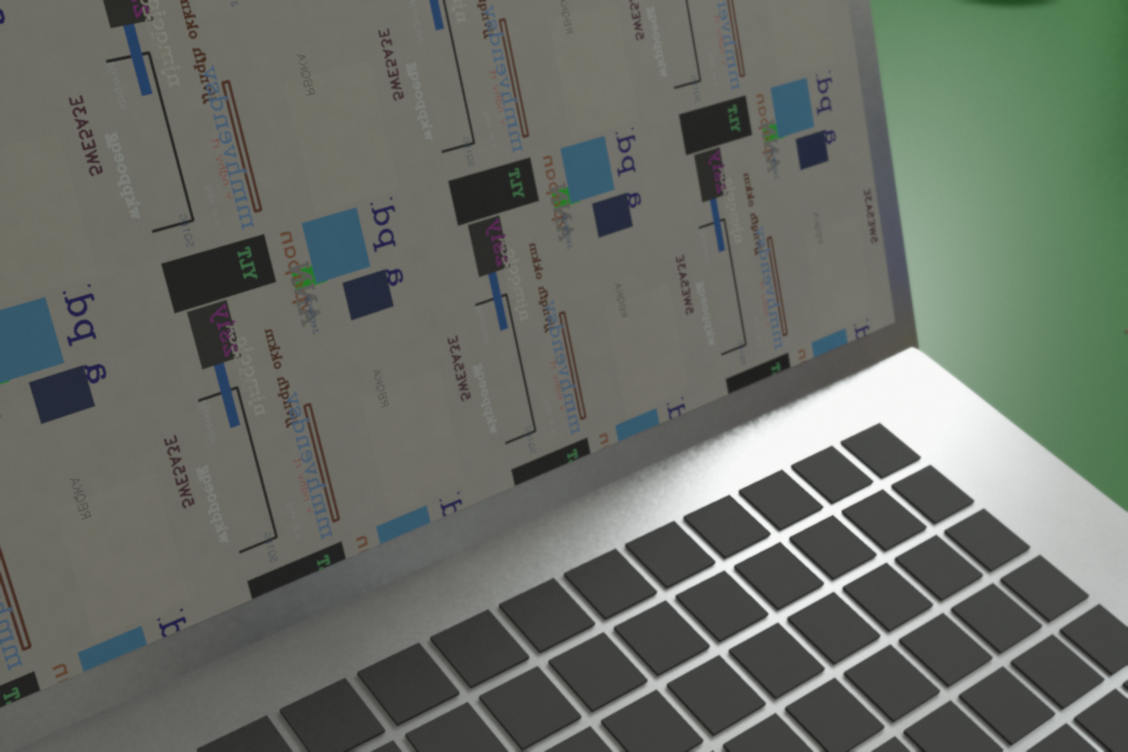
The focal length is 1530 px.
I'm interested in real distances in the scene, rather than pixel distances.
range the point at (357, 681) to the point at (218, 179) ... 11.1 centimetres.
farther one between the point at (357, 681) and the point at (901, 419) ... The point at (901, 419).
the point at (779, 203) distance to camera ... 41.5 centimetres.
